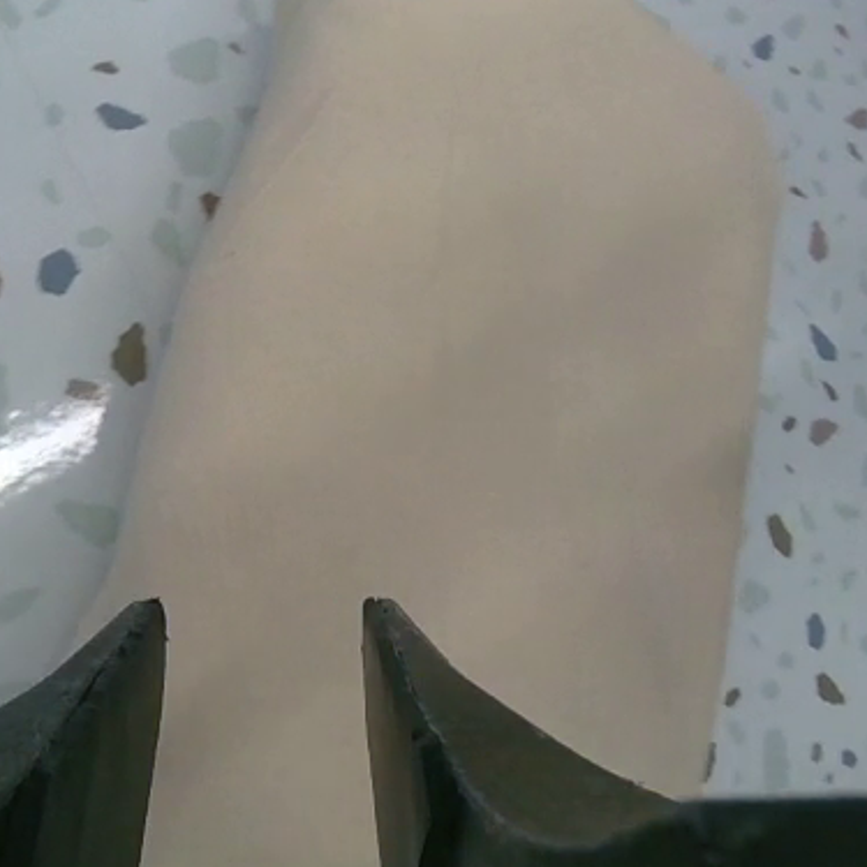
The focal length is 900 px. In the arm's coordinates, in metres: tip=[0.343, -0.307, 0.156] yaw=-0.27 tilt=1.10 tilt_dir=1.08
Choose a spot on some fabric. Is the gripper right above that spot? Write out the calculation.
Fabric: pixel (456, 387)
Where the gripper would land: (101, 632)
Gap right in the image ≈ 0.082 m
Gap up in the image ≈ 0.066 m
Image right, in the arm's axes = (cos(yaw), sin(yaw)) = (cos(-0.27), sin(-0.27)) = (0.964, -0.267)
Image up, in the arm's axes = (-sin(yaw), cos(yaw)) = (0.267, 0.964)
Move = gap right × image right + gap up × image up = 0.082 × (0.964, -0.267) + 0.066 × (0.267, 0.964) = (0.097, 0.042) m
Goal = tip + move = (0.343, -0.307) + (0.097, 0.042) = (0.440, -0.265) m
Length of the move = √(0.097² + 0.042²) = 0.106 m
Lined up (within 0.02 m)? 0.106 ≥ 0.02, so no
